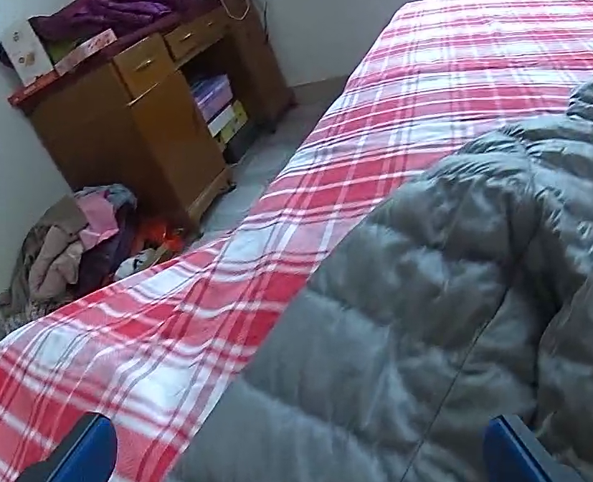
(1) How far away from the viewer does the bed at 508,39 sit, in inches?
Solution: 25.8 in
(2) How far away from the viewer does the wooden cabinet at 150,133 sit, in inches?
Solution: 55.2 in
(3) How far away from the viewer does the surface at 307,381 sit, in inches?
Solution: 8.8 in
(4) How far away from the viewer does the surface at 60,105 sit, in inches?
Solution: 54.5 in
